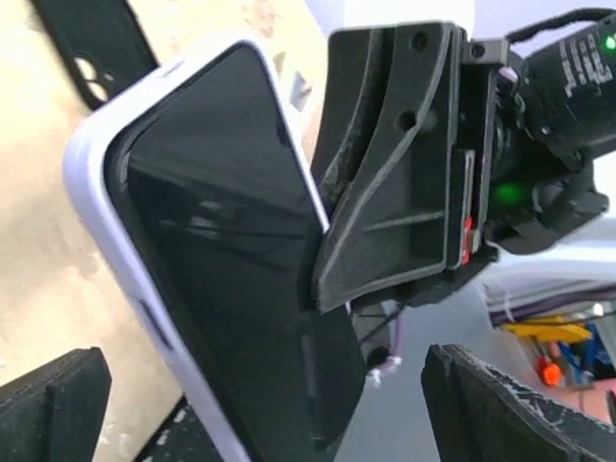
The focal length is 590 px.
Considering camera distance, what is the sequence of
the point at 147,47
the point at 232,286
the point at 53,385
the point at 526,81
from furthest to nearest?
the point at 147,47 > the point at 526,81 > the point at 232,286 > the point at 53,385

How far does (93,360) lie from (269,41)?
1.679ft

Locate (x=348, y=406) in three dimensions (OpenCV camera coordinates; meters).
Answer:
(0.015, 0.068, 0.224)

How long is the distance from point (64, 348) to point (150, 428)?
74mm

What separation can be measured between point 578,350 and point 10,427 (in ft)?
3.527

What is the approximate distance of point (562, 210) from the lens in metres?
0.342

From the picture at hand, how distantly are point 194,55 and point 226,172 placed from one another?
31 millimetres

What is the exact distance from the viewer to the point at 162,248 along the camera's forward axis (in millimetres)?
141

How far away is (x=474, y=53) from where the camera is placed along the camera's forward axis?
238 millimetres

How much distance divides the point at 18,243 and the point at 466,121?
249 millimetres

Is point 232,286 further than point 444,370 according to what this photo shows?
Yes

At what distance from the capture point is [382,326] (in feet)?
1.878

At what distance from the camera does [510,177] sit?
0.339m

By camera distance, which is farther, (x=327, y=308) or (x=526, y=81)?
(x=526, y=81)

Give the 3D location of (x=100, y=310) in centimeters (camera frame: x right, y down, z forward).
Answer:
(-12.8, 4.9, 35.4)

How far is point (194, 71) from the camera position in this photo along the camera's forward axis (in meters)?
0.148

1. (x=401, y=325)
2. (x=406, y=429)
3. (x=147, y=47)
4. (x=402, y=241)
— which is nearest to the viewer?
(x=402, y=241)

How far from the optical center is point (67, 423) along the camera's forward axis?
0.117m

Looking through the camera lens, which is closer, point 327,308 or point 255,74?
point 255,74

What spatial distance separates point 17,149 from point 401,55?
0.776 ft

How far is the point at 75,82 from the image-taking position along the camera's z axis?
0.392 metres

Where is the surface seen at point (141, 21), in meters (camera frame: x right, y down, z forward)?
(-0.130, -0.163, 0.460)

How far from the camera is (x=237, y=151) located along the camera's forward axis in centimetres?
16.4
